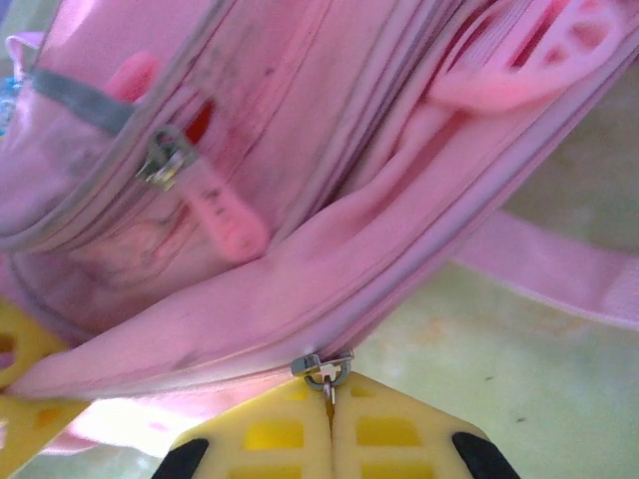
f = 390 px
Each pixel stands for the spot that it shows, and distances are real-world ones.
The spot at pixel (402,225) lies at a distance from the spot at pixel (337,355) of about thirty-one millimetres.
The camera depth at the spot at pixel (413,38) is eighty-seven millimetres.
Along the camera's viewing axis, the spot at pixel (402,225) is eighty-five millimetres out.
